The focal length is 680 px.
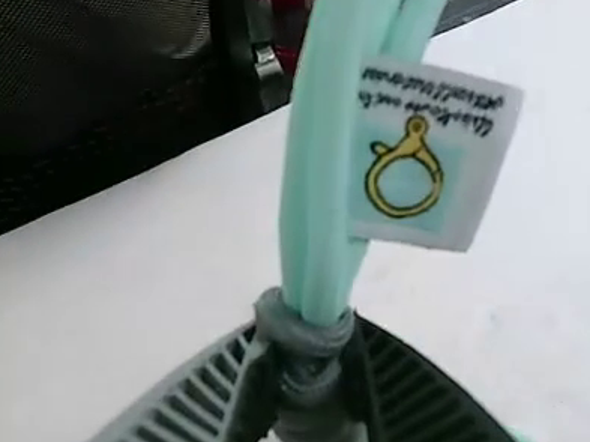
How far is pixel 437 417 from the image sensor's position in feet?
0.337

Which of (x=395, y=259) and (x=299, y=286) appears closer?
(x=299, y=286)

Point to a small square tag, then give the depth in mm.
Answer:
(433, 157), 123 mm

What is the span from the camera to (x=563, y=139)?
0.597 metres

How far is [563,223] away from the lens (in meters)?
0.544

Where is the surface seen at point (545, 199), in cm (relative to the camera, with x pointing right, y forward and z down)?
(20.7, 55.9, -1.8)

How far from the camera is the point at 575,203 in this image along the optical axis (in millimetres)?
555

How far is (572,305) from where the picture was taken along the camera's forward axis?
1.636 ft

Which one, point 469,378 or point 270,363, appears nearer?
point 270,363

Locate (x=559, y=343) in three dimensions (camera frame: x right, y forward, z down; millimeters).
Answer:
(187, 482, 87)

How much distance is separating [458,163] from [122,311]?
16.48 inches

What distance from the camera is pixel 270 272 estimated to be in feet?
1.691

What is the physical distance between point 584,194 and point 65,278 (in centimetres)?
42.1

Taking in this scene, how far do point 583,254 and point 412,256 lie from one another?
13.2 cm

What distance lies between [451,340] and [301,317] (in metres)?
0.386

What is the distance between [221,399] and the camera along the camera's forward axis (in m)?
0.111

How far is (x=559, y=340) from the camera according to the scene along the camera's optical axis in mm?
483

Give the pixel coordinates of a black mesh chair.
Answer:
(45, 15)

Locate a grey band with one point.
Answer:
[307,333]
